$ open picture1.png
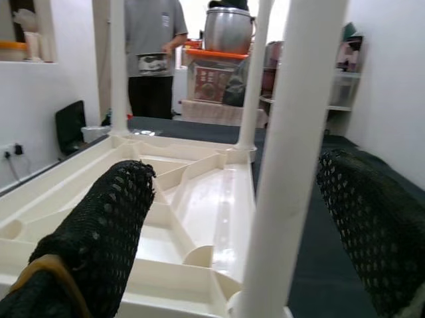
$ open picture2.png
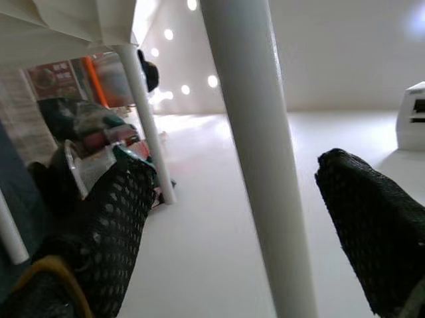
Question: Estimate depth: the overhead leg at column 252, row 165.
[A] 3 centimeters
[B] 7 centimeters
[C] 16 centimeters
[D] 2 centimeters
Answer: [C]

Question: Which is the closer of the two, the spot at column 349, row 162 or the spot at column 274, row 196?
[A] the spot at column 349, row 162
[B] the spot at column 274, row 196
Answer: [A]

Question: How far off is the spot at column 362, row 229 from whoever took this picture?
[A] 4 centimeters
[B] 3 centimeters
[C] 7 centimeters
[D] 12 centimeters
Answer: [C]

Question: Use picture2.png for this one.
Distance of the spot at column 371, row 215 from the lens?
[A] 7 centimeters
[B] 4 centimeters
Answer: [A]

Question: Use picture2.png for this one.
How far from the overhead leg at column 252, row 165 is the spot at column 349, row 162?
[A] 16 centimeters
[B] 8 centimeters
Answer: [B]

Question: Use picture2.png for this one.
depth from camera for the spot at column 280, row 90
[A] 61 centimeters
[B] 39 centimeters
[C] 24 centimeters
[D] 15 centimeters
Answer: [D]

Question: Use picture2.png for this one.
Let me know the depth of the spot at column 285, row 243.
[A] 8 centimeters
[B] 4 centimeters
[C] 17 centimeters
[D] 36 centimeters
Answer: [C]

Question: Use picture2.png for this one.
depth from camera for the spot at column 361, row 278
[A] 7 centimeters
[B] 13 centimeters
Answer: [A]

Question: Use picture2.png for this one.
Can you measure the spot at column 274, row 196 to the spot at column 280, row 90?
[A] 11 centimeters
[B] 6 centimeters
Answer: [B]

